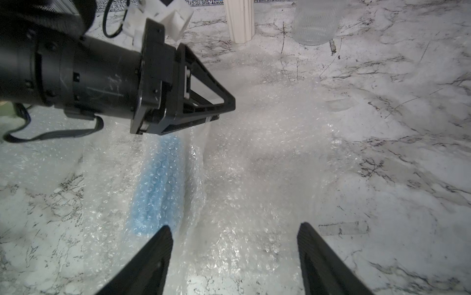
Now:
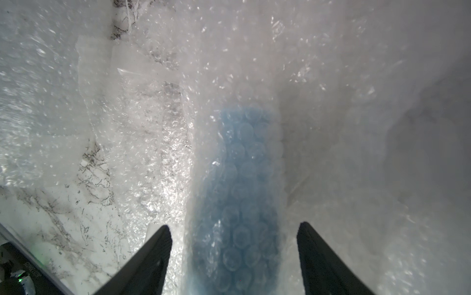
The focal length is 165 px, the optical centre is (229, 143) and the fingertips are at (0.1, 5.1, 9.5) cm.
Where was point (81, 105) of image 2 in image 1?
[80, 144]
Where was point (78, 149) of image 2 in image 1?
[61, 175]
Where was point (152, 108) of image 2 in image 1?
[124, 148]
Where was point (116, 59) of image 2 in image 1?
[108, 125]
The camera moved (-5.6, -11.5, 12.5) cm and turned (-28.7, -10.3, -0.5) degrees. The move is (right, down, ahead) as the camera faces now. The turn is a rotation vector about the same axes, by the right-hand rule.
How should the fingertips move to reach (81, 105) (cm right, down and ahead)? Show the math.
In image 1: (80, 144)
Lens distortion: small, but non-square pixels can throw off triangulation
Estimated depth ≈ 17.6 cm
Right of the camera ≈ -15.8 cm
Down from the camera ≈ -3.7 cm
Offset = (right, down, depth) - fingertips = (-15.8, -3.7, 17.6) - (0.1, 5.1, 9.5) = (-15.9, -8.8, 8.1) cm
Is that point where the fingertips would close? no
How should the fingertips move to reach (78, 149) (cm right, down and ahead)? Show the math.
In image 1: (61, 175)
Lens distortion: small
With the camera's turn undone = (61, 175) rotated by (28.7, 10.3, 0.5) degrees = (109, 90)
Disparity in y = 90 - 149 = -59 px
Pixels from centre = 90 - 143 = -53 px
Depth = (focal length × move down - pixels from centre × move ahead) / disparity = (165 × (-11.5) - (-53) × 12.5) / (-59) = (-1897.5 - (-662.5)) / (-59) = -1235 / (-59) = 20.9 cm
Right of the camera = (x - centre x) × depth / focal length = (78 - 229) × 20.9 / 165 = -19.1 cm
Down from the camera = (y - centre y) × depth / focal length = (149 - 143) × 20.9 / 165 = 0.8 cm
Offset = (right, down, depth) - fingertips = (-19.1, 0.8, 20.9) - (0.1, 5.1, 9.5) = (-19.2, -4.3, 11.4) cm
Is that point where the fingertips would close? no
